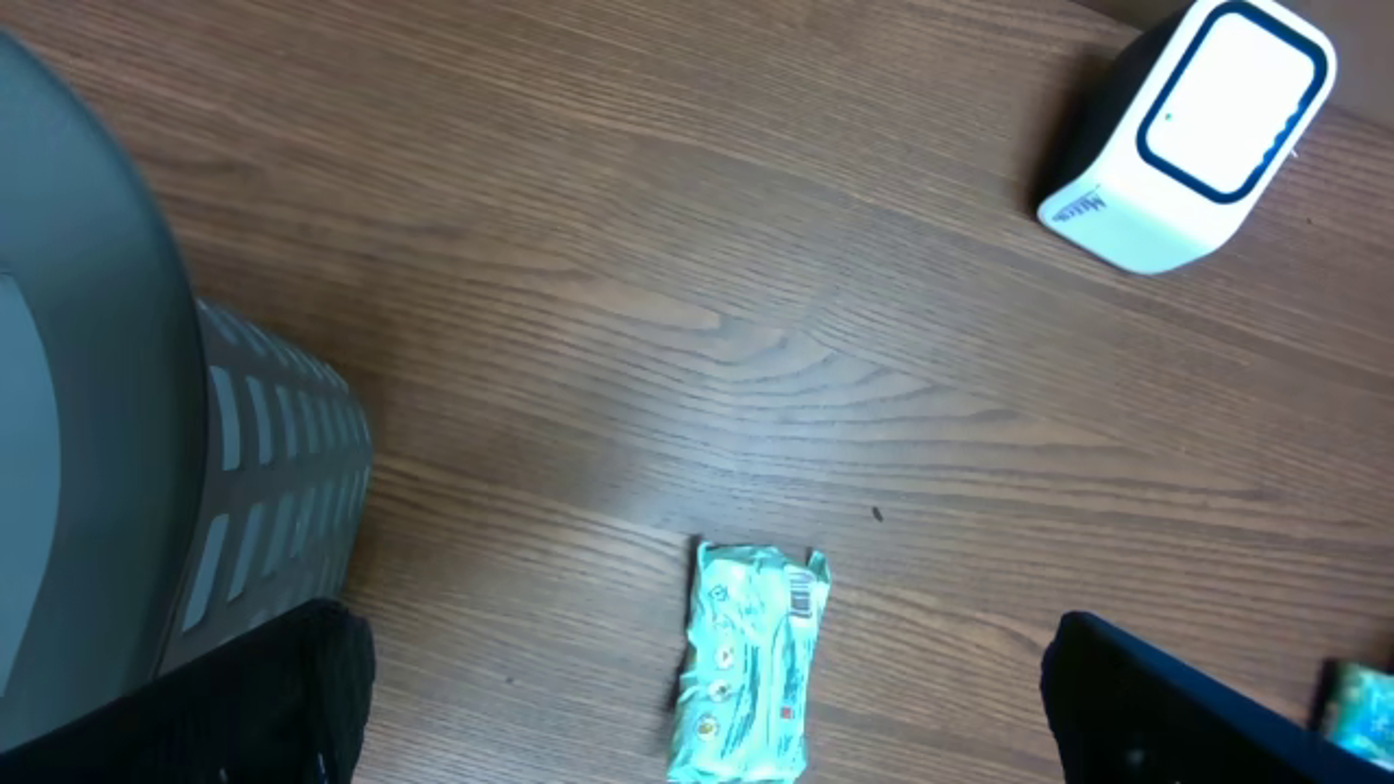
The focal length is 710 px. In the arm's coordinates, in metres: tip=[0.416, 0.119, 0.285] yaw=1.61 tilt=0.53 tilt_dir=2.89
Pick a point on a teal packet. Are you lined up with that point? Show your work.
Teal packet: pixel (756, 591)
Spot straight below the gripper: (607, 481)
Offset right in the image ~ 0.078 m
Offset up in the image ~ -0.055 m
Image right, in the arm's axes = (cos(yaw), sin(yaw)) = (cos(1.61), sin(1.61)) = (-0.039, 0.999)
Image up, in the arm's axes = (-sin(yaw), cos(yaw)) = (-0.999, -0.039)
Move = offset right * image right + offset up * image up = 0.078 * (-0.039, 0.999) + (-0.055) * (-0.999, -0.039) = (0.052, 0.080) m
Target = tip + move = (0.416, 0.119) + (0.052, 0.080) = (0.468, 0.199) m
Distance to move = sqrt(0.052**2 + 0.080**2) = 0.095 m
Lined up (within 0.02 m)? 0.095 >= 0.02, so no
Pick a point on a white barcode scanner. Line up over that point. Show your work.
White barcode scanner: pixel (1207, 101)
Spot straight below the gripper: (607, 481)
Offset right in the image ~ 0.297 m
Offset up in the image ~ 0.200 m
Image right, in the arm's axes = (cos(yaw), sin(yaw)) = (cos(1.61), sin(1.61)) = (-0.039, 0.999)
Image up, in the arm's axes = (-sin(yaw), cos(yaw)) = (-0.999, -0.039)
Move = offset right * image right + offset up * image up = 0.297 * (-0.039, 0.999) + 0.200 * (-0.999, -0.039) = (-0.211, 0.289) m
Target = tip + move = (0.416, 0.119) + (-0.211, 0.289) = (0.205, 0.408) m
Distance to move = sqrt((-0.211)**2 + 0.289**2) = 0.358 m
Lined up to begin with (within 0.02 m)? 0.358 >= 0.02, so no
